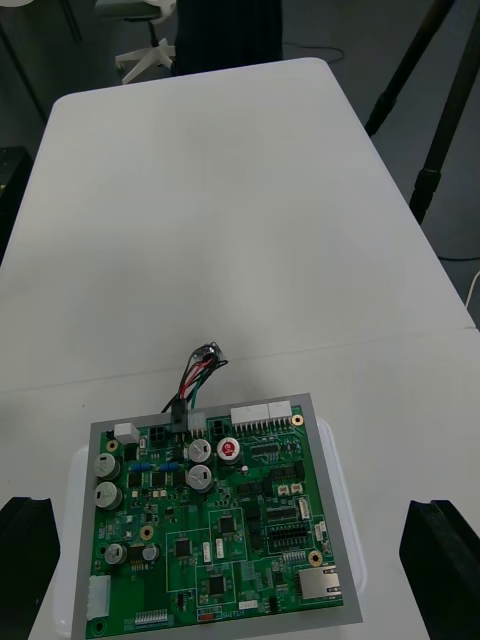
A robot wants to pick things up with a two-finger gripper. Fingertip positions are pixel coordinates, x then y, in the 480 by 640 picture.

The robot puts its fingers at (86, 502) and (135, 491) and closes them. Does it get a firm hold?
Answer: Yes

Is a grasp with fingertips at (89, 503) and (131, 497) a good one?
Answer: Yes

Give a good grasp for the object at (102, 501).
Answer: [[69, 511], [151, 480]]

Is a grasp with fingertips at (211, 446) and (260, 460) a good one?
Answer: No

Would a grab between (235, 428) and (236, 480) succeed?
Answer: Yes

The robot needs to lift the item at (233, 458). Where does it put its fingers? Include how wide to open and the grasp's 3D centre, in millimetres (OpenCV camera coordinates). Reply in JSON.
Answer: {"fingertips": [[219, 424], [247, 481]], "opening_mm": 51, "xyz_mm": [-1, 105, 314]}

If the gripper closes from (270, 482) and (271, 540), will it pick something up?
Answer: No

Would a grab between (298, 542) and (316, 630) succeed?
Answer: Yes

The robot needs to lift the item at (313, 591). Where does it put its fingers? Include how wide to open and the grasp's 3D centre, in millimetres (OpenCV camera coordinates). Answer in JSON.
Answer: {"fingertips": [[315, 548], [322, 617]], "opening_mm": 39, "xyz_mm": [57, 176, 262]}

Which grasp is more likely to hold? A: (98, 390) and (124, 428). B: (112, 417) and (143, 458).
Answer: B

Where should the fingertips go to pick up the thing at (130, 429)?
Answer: [[126, 415], [132, 457]]

